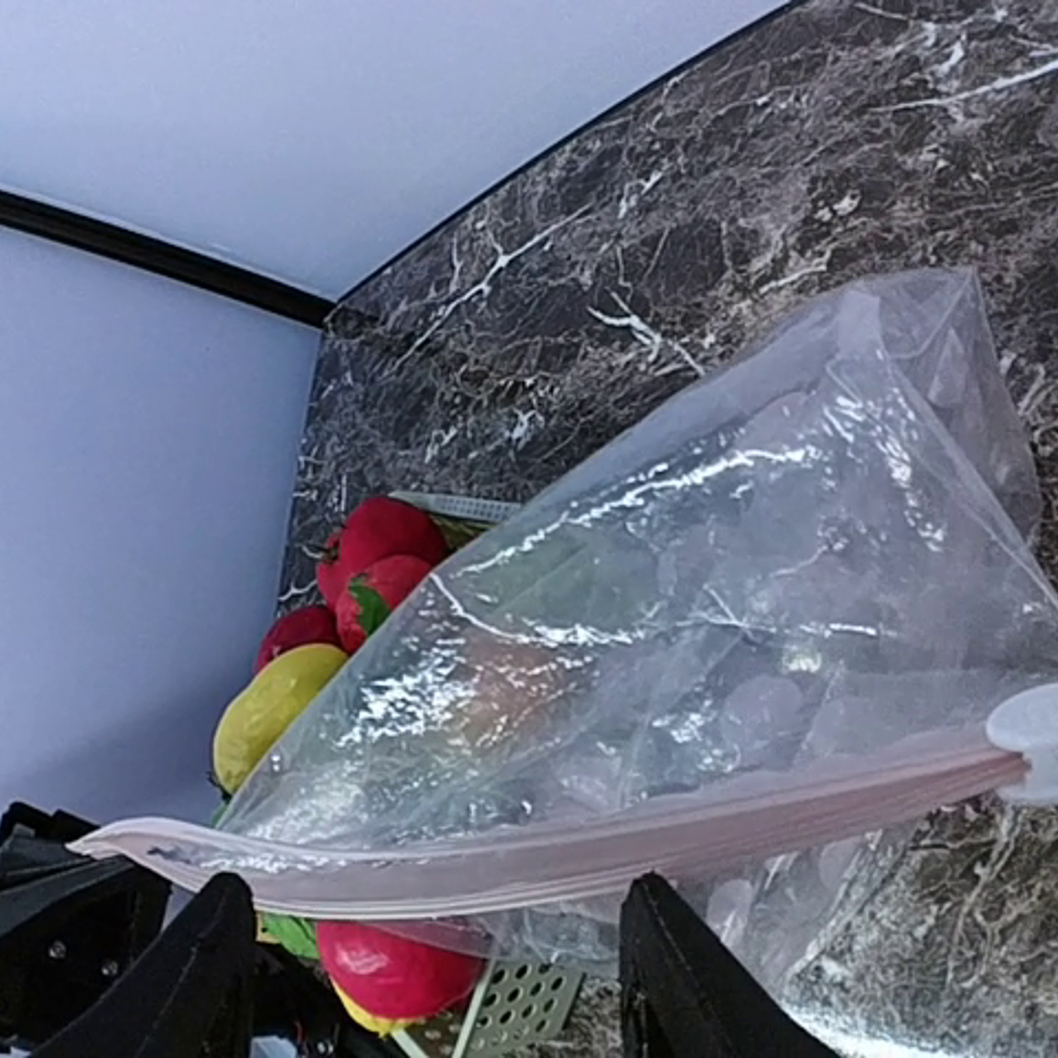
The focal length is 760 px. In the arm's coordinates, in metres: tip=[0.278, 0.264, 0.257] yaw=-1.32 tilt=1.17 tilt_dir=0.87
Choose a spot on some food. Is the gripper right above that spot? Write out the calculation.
Food: pixel (287, 684)
Where the gripper would land: (967, 811)
Gap right in the image ≈ -0.240 m
Gap up in the image ≈ 0.081 m
Image right, in the arm's axes = (cos(yaw), sin(yaw)) = (cos(-1.32), sin(-1.32)) = (0.248, -0.969)
Image up, in the arm's axes = (-sin(yaw), cos(yaw)) = (0.969, 0.248)
Move = gap right × image right + gap up × image up = -0.240 × (0.248, -0.969) + 0.081 × (0.969, 0.248) = (0.019, 0.253) m
Target = tip + move = (0.278, 0.264) + (0.019, 0.253) = (0.297, 0.517) m
Distance to move = √(0.019² + 0.253²) = 0.254 m
Lined up (within 0.02 m)? 0.254 ≥ 0.02, so no
